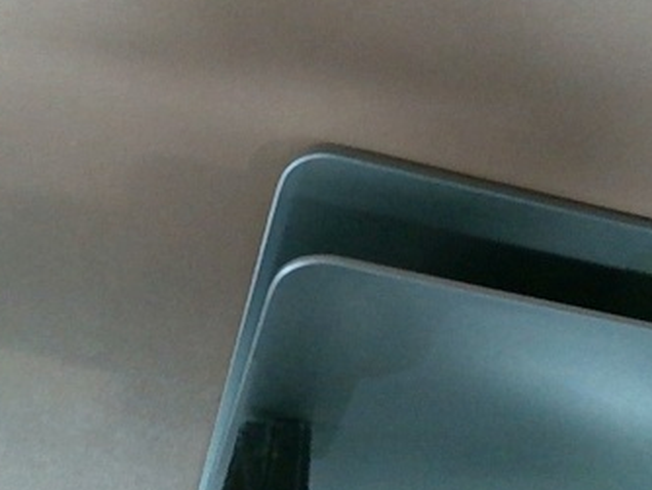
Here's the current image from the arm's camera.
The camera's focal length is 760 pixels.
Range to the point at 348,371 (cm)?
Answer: 16.3 centimetres
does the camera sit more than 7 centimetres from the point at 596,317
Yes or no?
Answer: yes
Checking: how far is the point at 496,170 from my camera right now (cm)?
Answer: 17.1 centimetres
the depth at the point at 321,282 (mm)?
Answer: 152 millimetres
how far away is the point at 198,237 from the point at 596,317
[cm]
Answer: 8.9 centimetres
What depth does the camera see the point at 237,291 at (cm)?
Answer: 18.6 centimetres
